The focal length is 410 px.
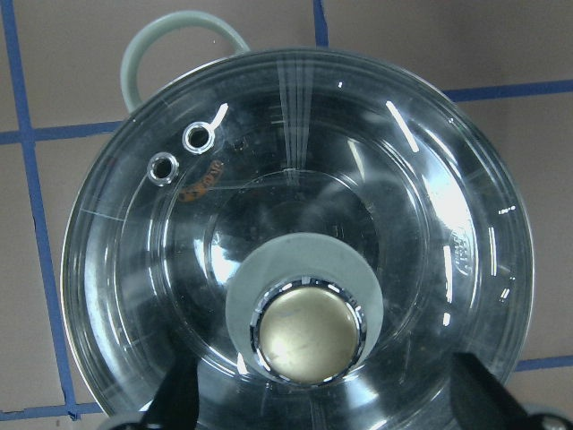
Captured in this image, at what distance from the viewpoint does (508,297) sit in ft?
0.719

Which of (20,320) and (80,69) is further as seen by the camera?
(20,320)

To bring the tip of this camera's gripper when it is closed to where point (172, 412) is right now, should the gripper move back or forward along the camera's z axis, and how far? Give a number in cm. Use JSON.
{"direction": "back", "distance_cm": 4.5}

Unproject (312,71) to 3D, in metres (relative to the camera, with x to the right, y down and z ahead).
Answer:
(0.011, -0.073, 0.212)

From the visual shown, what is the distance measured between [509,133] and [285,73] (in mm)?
223

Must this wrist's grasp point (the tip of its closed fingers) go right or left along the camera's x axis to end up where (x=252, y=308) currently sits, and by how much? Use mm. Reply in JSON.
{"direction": "left", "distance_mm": 26}

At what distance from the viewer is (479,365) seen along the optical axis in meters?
0.133

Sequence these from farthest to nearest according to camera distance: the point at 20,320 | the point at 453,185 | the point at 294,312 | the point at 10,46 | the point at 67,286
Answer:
the point at 20,320 > the point at 10,46 > the point at 453,185 > the point at 67,286 > the point at 294,312

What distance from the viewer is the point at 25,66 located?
0.329 meters

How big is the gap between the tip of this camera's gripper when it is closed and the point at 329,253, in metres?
0.044

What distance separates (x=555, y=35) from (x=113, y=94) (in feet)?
1.175

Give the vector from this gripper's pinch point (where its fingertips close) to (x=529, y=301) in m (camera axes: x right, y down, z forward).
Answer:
(0.110, -0.014, 0.050)

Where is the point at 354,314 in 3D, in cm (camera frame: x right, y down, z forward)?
(2.4, 3.7, 15.1)

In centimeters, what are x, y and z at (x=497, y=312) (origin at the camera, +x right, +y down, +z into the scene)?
(11.2, 5.3, 22.3)

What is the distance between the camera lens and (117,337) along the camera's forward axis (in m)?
0.223

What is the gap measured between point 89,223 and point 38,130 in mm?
180

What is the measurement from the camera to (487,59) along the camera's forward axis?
1.089ft

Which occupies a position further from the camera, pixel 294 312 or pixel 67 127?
pixel 67 127

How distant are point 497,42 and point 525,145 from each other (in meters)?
0.086

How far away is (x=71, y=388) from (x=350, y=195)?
0.296m

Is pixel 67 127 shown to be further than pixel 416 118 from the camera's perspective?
Yes

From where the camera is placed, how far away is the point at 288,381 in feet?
0.504

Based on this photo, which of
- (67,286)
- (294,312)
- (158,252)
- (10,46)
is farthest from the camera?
(10,46)

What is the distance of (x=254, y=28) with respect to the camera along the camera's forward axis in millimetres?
327

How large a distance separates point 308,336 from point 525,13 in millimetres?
325

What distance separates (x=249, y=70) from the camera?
8.20 inches

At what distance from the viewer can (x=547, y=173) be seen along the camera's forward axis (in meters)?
0.344
